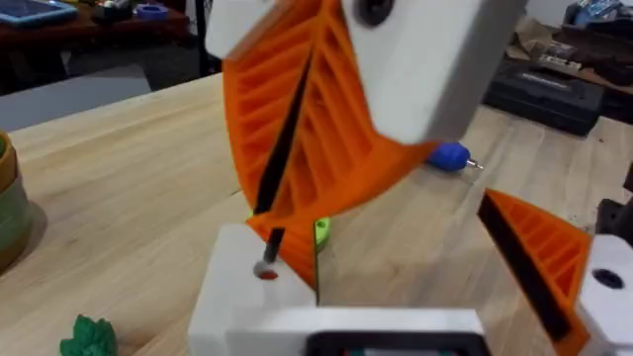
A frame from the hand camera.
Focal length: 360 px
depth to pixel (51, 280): 12.7 inches.
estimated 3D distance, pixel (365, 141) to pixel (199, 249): 11.8 inches.
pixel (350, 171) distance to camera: 4.6 inches.
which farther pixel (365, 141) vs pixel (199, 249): Pixel (199, 249).
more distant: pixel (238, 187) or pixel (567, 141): Pixel (567, 141).
